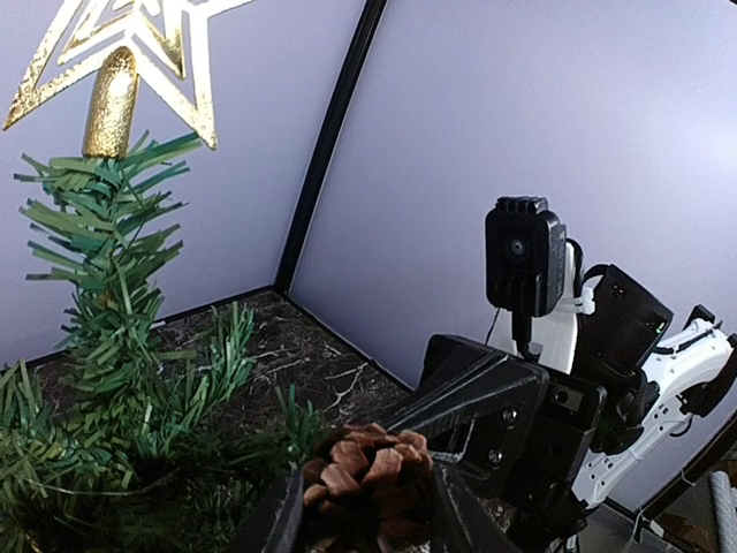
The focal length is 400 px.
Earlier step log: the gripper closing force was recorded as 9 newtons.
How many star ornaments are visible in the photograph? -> One
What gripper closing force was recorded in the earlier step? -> The recorded gripper closing force was 9 newtons.
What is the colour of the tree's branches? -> Green
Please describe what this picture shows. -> A brown pine cone is held near the bottom of the view beside a small artificial Christmas tree topped with a gold star, while a black and white robotic arm with a mounted camera reaches in from the right.
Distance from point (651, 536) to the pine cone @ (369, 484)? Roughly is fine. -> 91 cm or so.
